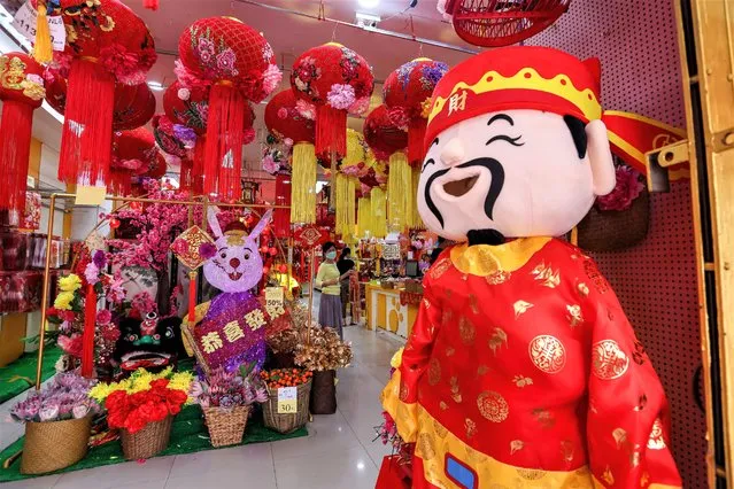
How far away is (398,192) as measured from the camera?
3.02 m

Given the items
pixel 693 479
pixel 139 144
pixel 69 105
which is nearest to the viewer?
pixel 693 479

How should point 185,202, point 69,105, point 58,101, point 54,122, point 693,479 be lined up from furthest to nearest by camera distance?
point 54,122 → point 185,202 → point 58,101 → point 69,105 → point 693,479

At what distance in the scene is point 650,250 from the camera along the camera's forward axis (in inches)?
45.4

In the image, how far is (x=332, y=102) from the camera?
2.41m

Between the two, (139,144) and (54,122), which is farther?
(54,122)

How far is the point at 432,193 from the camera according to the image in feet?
3.67

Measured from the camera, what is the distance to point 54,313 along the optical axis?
124 inches

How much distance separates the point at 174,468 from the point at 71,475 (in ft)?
1.83

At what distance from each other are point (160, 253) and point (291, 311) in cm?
201

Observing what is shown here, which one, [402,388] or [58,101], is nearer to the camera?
[402,388]

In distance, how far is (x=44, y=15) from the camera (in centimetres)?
166

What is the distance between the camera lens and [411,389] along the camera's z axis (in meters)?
1.25

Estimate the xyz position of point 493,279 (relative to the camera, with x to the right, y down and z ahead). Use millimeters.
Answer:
(331, 92, 1002)

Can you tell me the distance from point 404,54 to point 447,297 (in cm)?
404

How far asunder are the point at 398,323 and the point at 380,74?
11.9 ft

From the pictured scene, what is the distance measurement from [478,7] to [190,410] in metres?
3.48

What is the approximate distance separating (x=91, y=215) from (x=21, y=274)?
4720 millimetres

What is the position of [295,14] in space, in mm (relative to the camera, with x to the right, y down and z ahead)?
(-667, -2158, 3586)

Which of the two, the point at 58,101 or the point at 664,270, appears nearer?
the point at 664,270

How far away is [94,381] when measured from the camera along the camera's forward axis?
267 cm

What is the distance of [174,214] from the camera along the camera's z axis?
14.8 feet

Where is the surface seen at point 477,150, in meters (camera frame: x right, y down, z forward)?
(0.29, -0.25, 1.01)
